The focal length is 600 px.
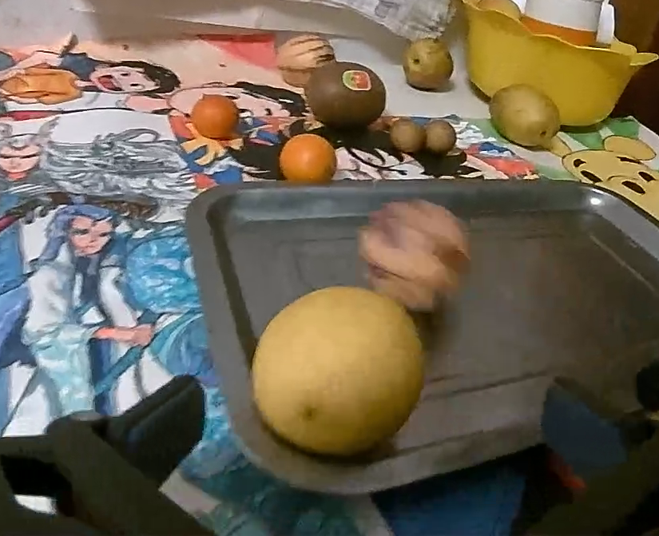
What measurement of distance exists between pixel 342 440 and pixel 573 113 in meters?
0.479

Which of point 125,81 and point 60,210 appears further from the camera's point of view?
point 125,81

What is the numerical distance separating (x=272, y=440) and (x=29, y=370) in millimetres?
103

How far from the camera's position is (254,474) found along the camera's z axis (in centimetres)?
19.1

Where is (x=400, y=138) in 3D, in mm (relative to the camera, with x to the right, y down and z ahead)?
(52, -96, 428)

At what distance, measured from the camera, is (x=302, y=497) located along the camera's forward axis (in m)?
0.186

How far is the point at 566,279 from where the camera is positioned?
1.062ft

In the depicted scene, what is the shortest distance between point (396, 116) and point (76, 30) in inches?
12.16

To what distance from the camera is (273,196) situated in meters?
0.330

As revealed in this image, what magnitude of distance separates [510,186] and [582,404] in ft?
0.938

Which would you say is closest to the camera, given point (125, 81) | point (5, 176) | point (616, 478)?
point (616, 478)

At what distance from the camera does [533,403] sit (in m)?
0.237

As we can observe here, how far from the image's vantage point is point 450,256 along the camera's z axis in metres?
0.259

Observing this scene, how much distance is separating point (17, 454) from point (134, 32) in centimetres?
50.0

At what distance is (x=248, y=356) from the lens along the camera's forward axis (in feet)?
0.742

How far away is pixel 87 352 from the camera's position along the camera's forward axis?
22.4 centimetres

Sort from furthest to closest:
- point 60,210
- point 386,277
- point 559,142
point 559,142, point 60,210, point 386,277

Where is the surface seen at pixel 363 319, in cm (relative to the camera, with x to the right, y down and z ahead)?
(1.1, 1.6, 18.7)

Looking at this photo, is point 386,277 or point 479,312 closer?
point 386,277

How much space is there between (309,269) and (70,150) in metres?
0.180

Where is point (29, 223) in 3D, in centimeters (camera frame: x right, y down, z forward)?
(-15.1, -2.1, 26.8)

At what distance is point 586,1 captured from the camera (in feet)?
1.623

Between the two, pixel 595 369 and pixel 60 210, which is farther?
pixel 60 210
